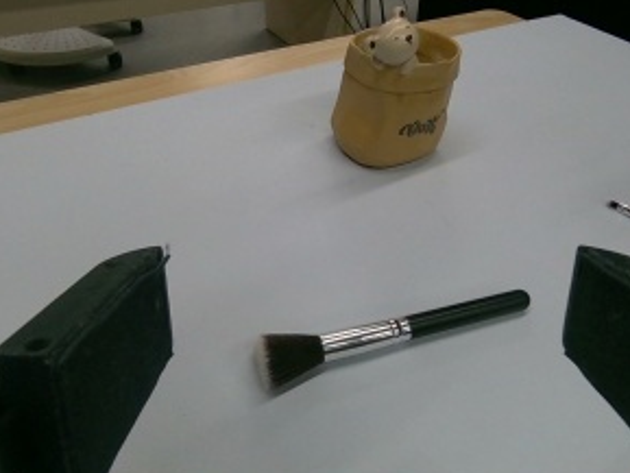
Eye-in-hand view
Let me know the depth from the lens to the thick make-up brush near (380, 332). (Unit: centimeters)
Approximately 22.9 cm.
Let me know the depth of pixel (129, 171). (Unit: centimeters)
Approximately 33.1 cm.
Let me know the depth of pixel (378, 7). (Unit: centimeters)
Approximately 188.5 cm.
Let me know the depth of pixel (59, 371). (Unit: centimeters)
Approximately 6.0 cm.
